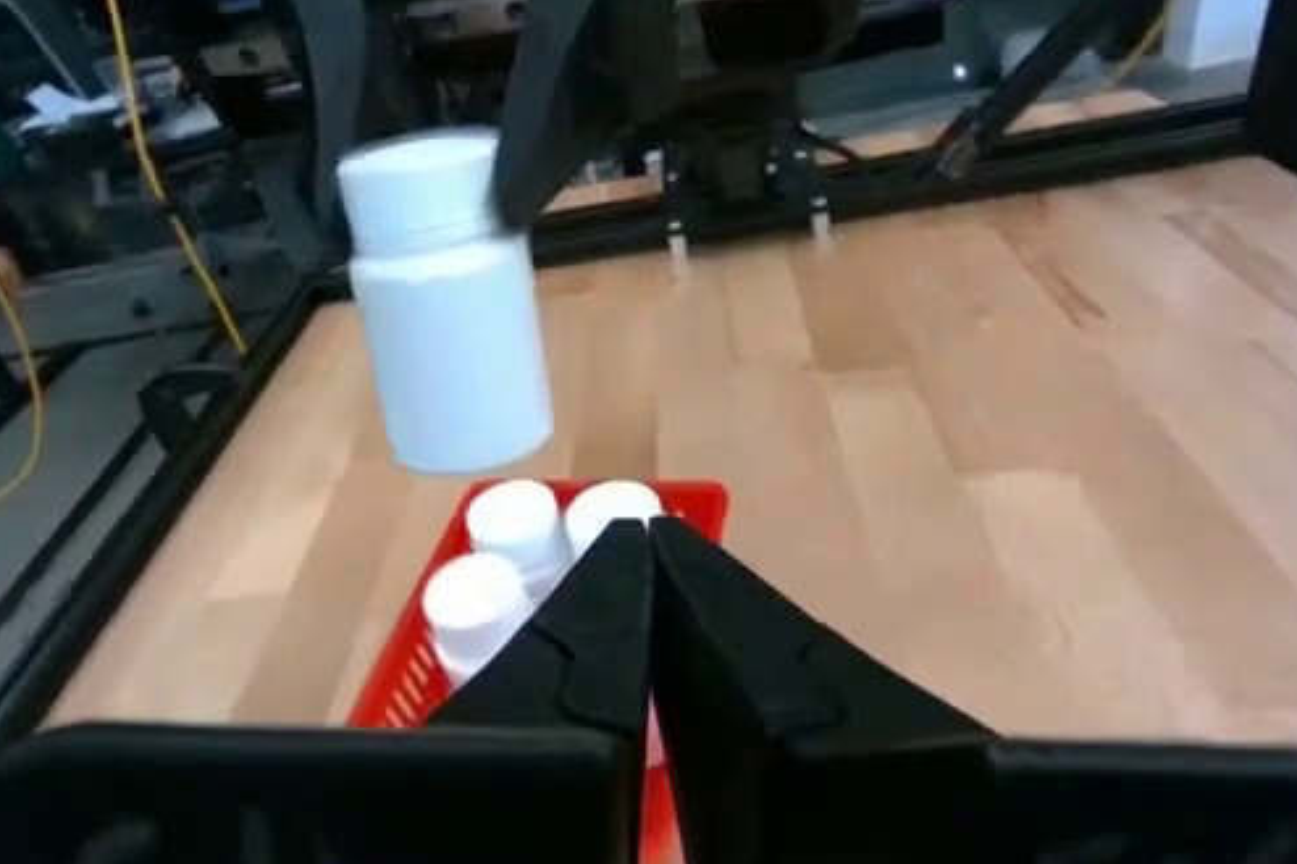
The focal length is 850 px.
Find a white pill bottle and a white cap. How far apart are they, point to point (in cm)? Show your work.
White pill bottle: pixel (442, 271), depth: about 17.8 cm
White cap: pixel (599, 497), depth: about 32.9 cm
Offset in the image plane: about 7.6 cm
Depth offset = 32.9 - 17.8 = 15.1 cm
Total distance = sqrt(offset in the image plane^2 + depth offset^2) = sqrt(7.6^2 + 15.1^2) = 16.9 cm
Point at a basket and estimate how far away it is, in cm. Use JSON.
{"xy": [408, 686], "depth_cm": 31.3}
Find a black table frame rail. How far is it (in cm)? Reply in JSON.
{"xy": [1272, 124], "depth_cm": 57.9}
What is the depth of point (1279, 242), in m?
0.500
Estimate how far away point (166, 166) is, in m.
2.098
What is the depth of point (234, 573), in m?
0.461
